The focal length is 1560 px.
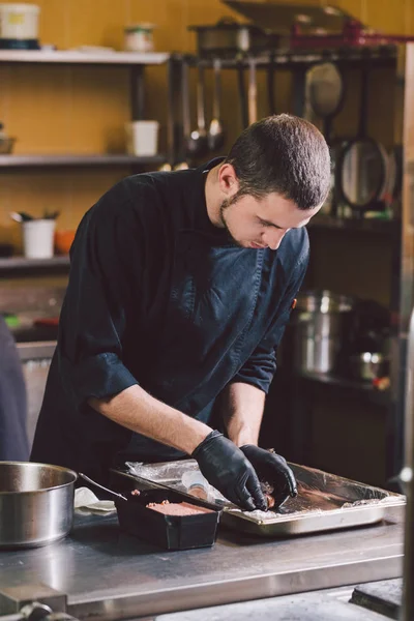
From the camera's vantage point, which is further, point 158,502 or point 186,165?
point 186,165

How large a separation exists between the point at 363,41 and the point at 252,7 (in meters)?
0.94

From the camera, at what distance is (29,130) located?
270 inches

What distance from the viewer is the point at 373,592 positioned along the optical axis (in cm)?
238

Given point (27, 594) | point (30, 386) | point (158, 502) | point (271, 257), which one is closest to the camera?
point (27, 594)

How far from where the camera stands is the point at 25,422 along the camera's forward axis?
4.20 metres

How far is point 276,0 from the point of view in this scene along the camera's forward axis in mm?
7272

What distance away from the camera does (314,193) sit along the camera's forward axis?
9.43 ft

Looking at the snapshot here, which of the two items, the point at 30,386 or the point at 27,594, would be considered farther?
the point at 30,386

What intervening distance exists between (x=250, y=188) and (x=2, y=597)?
38.9 inches

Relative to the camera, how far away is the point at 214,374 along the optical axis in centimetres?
334

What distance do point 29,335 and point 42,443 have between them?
9.43 ft

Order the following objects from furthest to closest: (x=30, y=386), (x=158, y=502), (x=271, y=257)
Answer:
(x=30, y=386), (x=271, y=257), (x=158, y=502)

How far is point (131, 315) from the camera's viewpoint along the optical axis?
317 centimetres

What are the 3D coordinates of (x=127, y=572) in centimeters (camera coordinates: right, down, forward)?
(-12, 41, 244)

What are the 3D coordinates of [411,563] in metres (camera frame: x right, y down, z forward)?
(0.21, 0.26, 1.62)

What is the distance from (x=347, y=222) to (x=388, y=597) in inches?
146

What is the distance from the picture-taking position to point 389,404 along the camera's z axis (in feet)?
18.5

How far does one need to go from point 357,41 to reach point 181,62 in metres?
1.13

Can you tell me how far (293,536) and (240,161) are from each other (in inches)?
27.8

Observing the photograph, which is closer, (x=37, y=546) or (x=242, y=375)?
(x=37, y=546)

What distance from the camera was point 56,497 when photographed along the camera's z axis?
257 centimetres

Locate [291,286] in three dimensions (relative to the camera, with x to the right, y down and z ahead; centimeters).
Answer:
(18, -5, 341)
